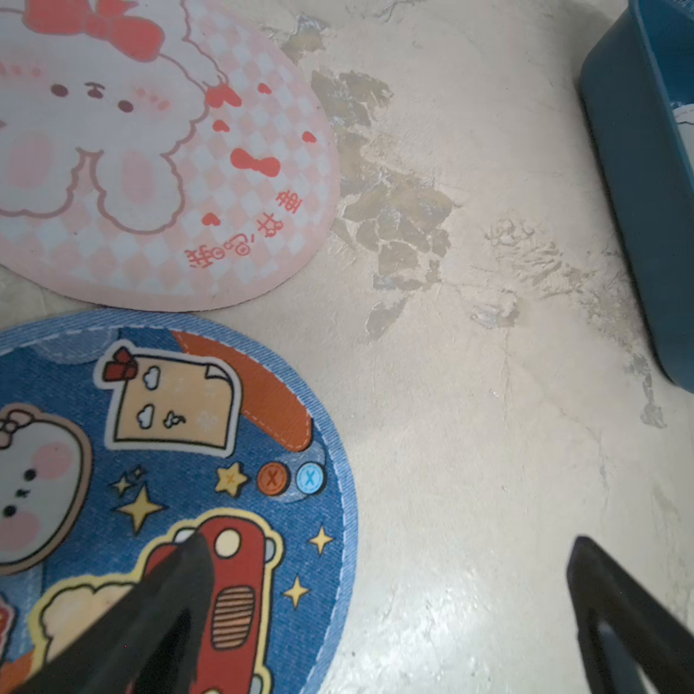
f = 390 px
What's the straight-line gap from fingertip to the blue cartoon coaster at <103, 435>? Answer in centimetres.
Around 12.5cm.
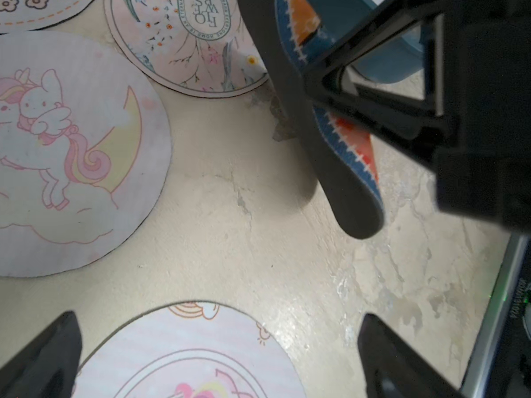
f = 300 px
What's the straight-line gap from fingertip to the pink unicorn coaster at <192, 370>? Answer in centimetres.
Around 13.3cm.
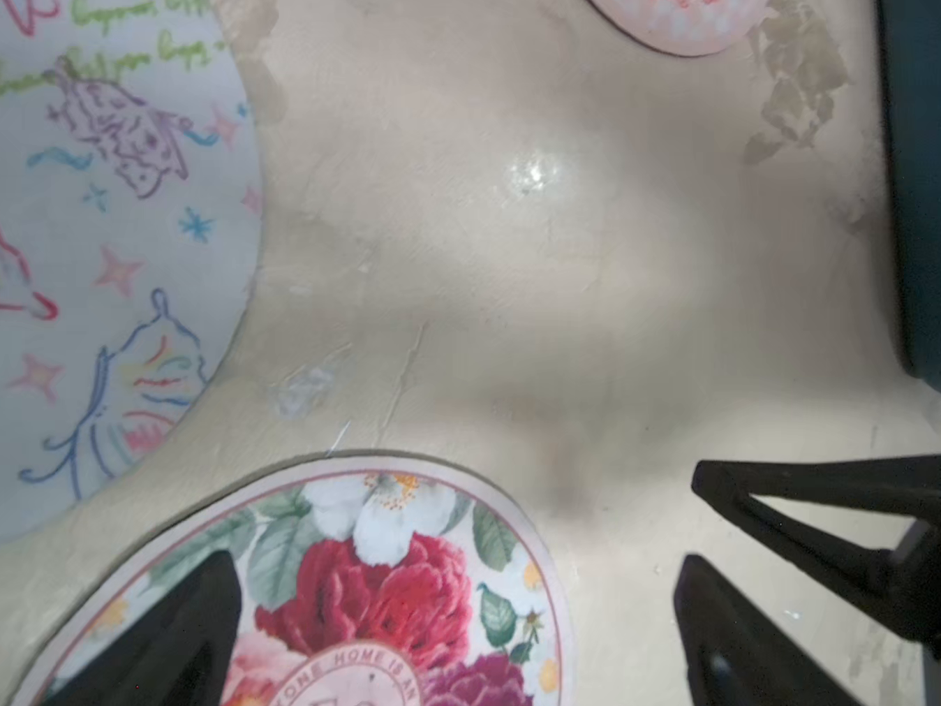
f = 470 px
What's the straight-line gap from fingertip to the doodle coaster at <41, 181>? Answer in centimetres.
Around 13.3cm.
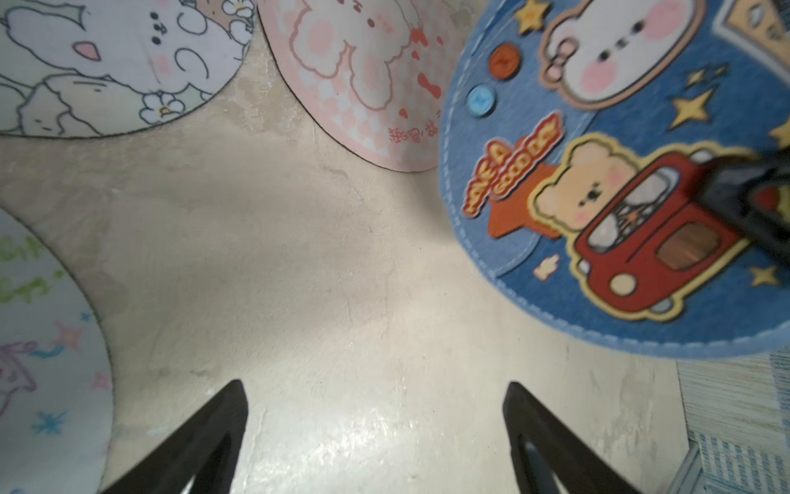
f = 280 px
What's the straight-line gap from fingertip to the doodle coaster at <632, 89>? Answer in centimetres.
Around 15.1cm.
